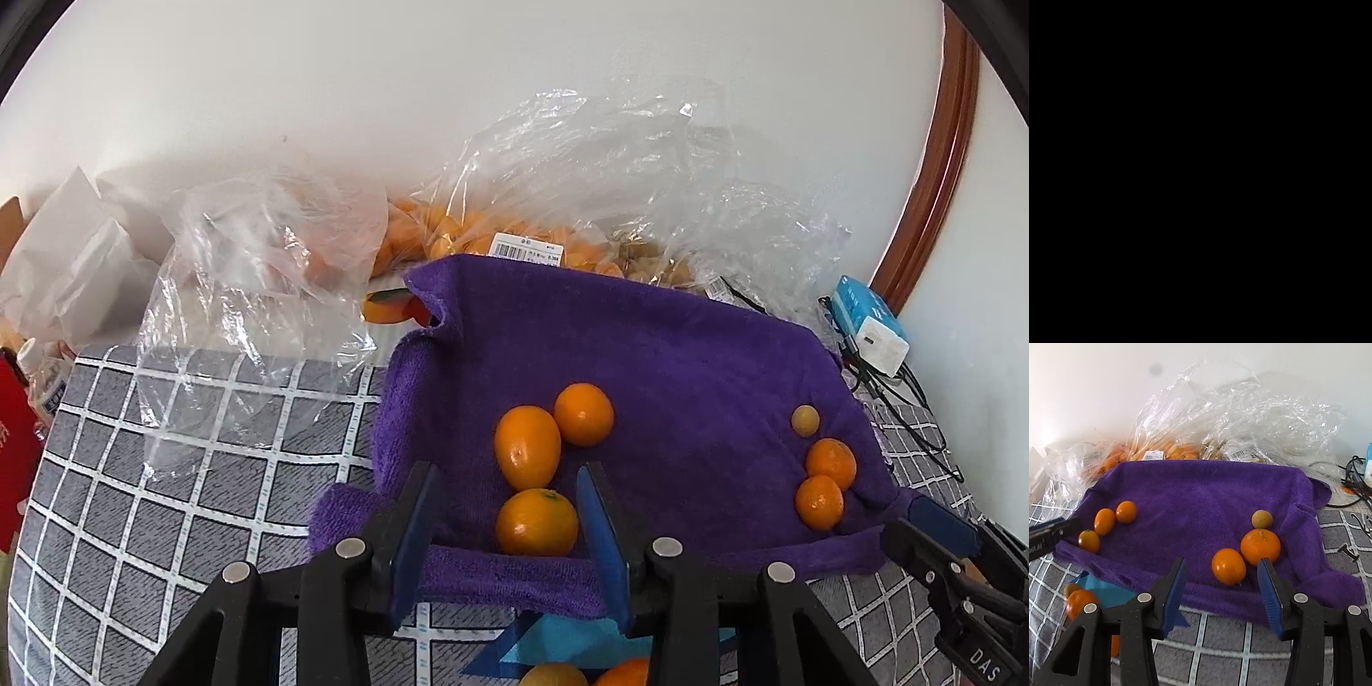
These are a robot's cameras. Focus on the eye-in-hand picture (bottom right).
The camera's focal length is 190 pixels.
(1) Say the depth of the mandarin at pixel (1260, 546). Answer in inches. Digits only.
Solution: 6.9
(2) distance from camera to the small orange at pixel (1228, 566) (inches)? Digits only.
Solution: 6.5
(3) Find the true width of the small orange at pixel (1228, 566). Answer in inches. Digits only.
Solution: 1.2
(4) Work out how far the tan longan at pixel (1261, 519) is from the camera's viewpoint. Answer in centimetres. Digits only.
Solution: 21.4
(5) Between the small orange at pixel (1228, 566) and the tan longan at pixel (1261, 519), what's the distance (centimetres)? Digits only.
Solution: 7.5
